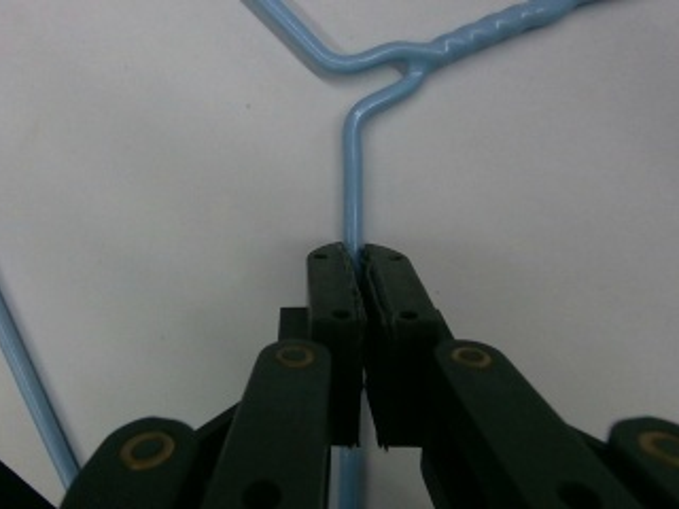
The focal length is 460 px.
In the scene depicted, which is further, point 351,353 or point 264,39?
point 264,39

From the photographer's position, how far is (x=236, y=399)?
0.109m

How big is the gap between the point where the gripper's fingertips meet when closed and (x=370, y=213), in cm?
1.8

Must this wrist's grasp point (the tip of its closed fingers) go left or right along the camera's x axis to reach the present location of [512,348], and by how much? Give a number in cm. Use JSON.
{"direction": "right", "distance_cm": 3.7}

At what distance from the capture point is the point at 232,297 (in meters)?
0.107

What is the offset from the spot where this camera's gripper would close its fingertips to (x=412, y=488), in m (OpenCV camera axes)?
(0.015, 0.051, 0.000)

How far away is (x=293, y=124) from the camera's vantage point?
104mm

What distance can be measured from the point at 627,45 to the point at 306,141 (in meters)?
0.072

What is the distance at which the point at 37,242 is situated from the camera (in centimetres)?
10.7

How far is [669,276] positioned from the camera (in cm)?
10.6

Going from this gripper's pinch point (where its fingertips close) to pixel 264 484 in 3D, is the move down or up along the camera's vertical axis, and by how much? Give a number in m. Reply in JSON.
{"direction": "down", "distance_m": 0.017}

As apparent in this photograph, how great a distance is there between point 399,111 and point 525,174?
3.1 cm

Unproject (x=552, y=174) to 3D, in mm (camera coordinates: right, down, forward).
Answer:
(47, -18, 104)

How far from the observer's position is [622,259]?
0.106m

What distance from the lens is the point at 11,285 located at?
0.108 m

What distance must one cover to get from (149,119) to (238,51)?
0.084 feet

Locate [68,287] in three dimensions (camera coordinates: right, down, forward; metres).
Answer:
(-0.065, 0.008, 0.107)

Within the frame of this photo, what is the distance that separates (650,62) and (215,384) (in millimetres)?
121

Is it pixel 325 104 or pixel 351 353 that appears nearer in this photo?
pixel 351 353

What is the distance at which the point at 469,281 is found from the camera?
106mm

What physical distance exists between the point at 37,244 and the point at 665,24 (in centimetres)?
14.9

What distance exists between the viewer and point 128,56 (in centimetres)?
10.3

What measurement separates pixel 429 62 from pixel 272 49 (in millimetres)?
35

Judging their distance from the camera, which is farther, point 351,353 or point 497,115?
point 497,115

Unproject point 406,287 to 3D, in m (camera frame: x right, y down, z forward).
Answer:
(0.011, 0.006, 0.079)
